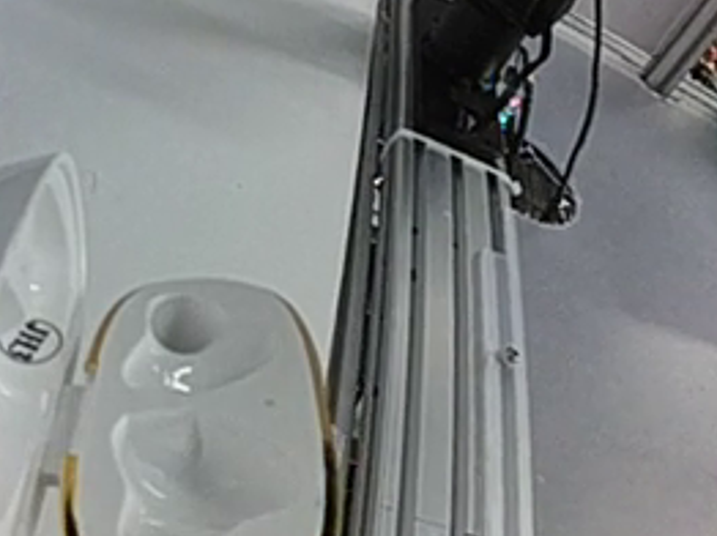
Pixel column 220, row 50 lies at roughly 61.0 cm from the camera.
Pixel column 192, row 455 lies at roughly 7.5 cm from the camera.
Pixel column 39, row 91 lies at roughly 49.8 cm from the camera.
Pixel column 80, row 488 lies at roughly 7.0 cm from the camera.
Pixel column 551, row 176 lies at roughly 69.4 cm from the camera.
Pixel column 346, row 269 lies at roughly 53.3 cm from the camera.
